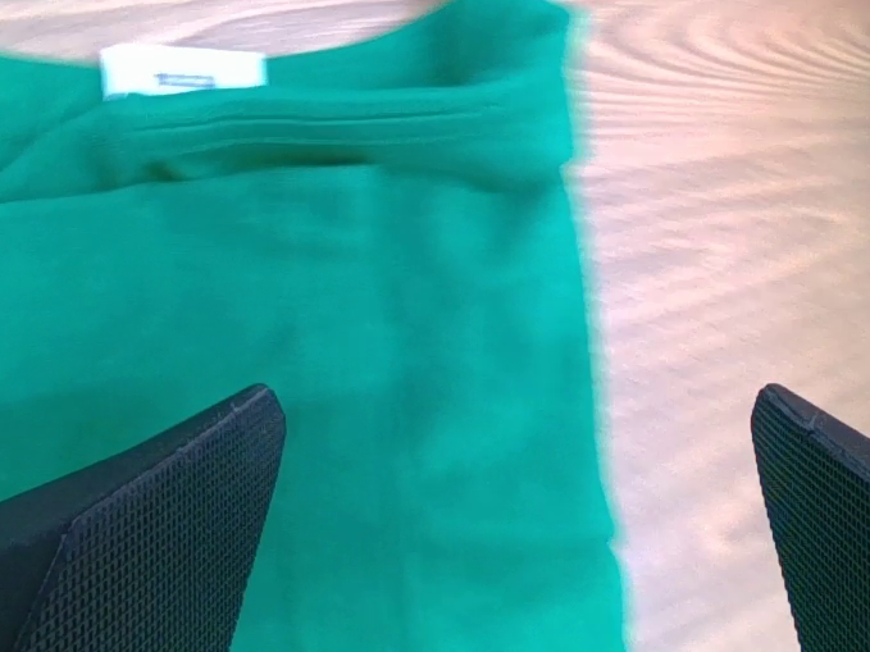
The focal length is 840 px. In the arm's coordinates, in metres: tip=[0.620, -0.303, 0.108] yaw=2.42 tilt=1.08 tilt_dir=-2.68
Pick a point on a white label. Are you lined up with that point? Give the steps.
White label: at (147, 69)
Going straight down, the gripper lands at: (359, 394)
Error right in the image ≈ -0.051 m
Error up in the image ≈ 0.072 m
Image right, in the arm's axes = (cos(yaw), sin(yaw)) = (cos(2.42), sin(2.42)) = (-0.751, 0.661)
Image up, in the arm's axes = (-sin(yaw), cos(yaw)) = (-0.661, -0.751)
Move = error right * image right + error up * image up = -0.051 * (-0.751, 0.661) + 0.072 * (-0.661, -0.751) = (-0.009, -0.088) m
Goal = tip + move = (0.620, -0.303) + (-0.009, -0.088) = (0.611, -0.391) m
Distance to move = sqrt((-0.009)^2 + (-0.088)^2) = 0.088 m
Lined up (within 0.02 m)? 0.088 >= 0.02, so no
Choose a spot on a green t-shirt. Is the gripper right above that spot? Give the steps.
Green t-shirt: at (39, 258)
Going straight down, the gripper lands at: (359, 394)
Error right in the image ≈ -0.070 m
Error up in the image ≈ 0.029 m
Image right, in the arm's axes = (cos(yaw), sin(yaw)) = (cos(2.42), sin(2.42)) = (-0.751, 0.661)
Image up, in the arm's axes = (-sin(yaw), cos(yaw)) = (-0.661, -0.751)
Move = error right * image right + error up * image up = -0.070 * (-0.751, 0.661) + 0.029 * (-0.661, -0.751) = (0.033, -0.068) m
Goal = tip + move = (0.620, -0.303) + (0.033, -0.068) = (0.653, -0.371) m
Distance to move = sqrt(0.033^2 + (-0.068)^2) = 0.076 m
Lined up (within 0.02 m)? 0.076 >= 0.02, so no
